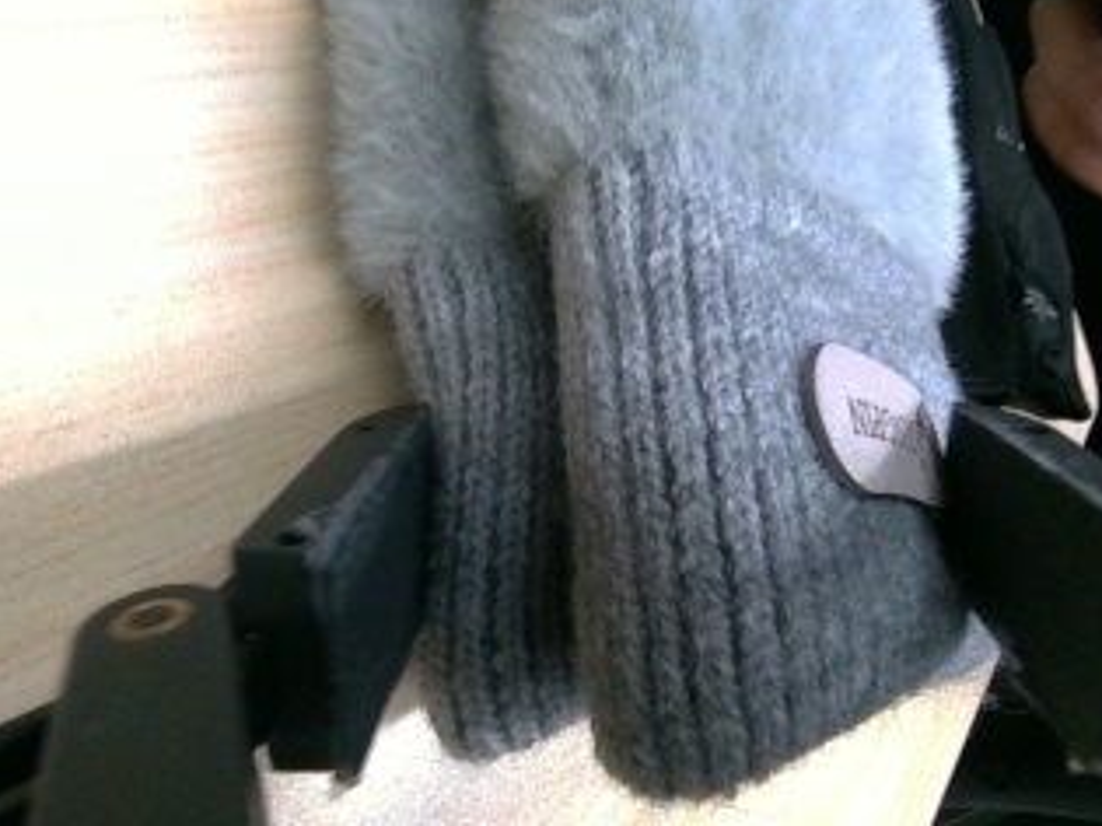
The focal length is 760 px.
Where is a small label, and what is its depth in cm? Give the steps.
Position in the image: (872, 425)
Edges: (874, 362), (874, 491)
Size in pixels = 491 − 362 = 129 px
True size ≈ 1.6 cm
Depth = focal length × true size / size in pixels = 760 × 1.6 / 129 = 9.4 cm
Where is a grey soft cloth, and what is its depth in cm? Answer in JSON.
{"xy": [428, 222], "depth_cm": 11.1}
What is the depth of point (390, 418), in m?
0.095
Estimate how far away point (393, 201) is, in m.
0.111
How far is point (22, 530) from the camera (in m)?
0.079
